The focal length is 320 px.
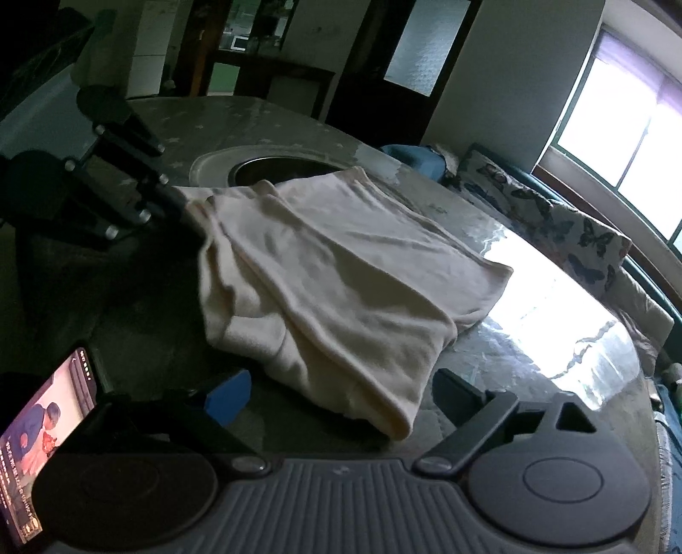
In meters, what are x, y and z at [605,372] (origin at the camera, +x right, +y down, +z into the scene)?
(0.357, 0.104, 0.307)

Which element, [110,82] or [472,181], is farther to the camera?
[110,82]

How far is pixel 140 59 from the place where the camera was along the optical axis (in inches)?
96.37

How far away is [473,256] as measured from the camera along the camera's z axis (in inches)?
15.33

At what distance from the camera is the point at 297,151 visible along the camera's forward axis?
1.645 ft

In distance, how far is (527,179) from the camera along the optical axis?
1621mm

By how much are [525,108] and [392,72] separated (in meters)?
1.305

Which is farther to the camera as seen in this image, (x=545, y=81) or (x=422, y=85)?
(x=422, y=85)

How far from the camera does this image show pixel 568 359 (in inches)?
11.66

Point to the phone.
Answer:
[47,431]

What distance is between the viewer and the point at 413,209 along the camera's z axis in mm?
456

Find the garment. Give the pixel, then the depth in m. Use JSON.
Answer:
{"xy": [341, 264], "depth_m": 0.256}

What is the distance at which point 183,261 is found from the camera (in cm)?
22.2

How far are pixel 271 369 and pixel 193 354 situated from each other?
4.8cm

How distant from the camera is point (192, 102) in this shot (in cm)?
61.3

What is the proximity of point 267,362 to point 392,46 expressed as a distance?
2960 mm

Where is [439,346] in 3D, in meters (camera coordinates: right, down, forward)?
(0.066, 0.034, 0.204)

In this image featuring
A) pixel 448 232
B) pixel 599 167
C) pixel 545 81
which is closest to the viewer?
pixel 448 232

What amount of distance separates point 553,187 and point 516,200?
2.028 ft
